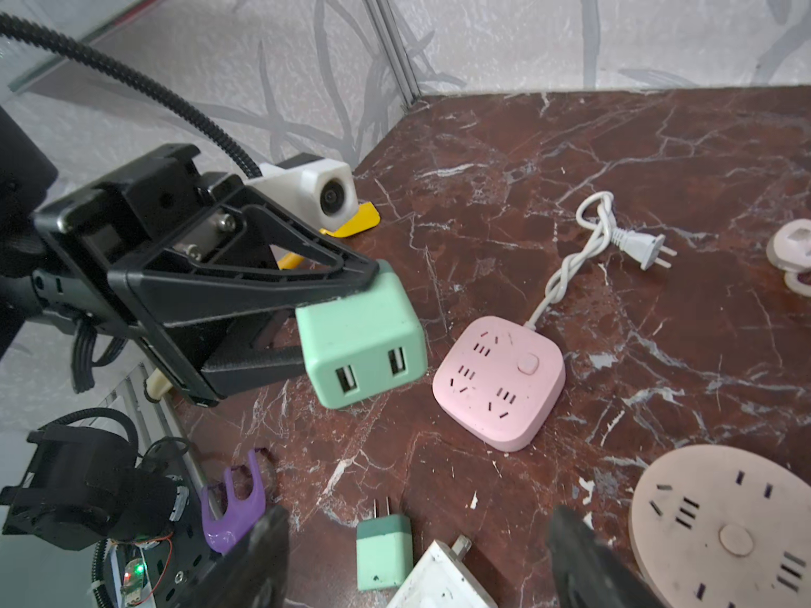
To grasp the teal plug seen at (361, 332), what opening width is needed? Use a full sentence.
Answer:
Measured across, the teal plug seen at (361, 332) comes to 0.038 meters.
how far between the round beige power strip seen at (748, 553) and the teal plug seen at (361, 332)
Reply in plain English.
Answer:
Straight-line distance, the round beige power strip seen at (748, 553) to the teal plug seen at (361, 332): 0.246 meters.
